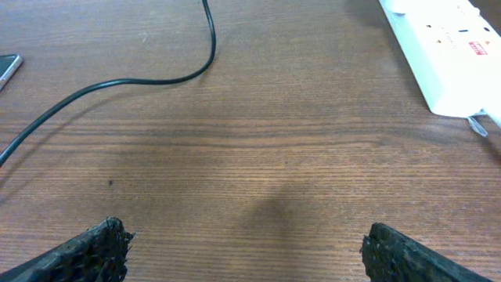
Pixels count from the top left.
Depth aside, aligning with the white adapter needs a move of 6.3 in right and 2.4 in up.
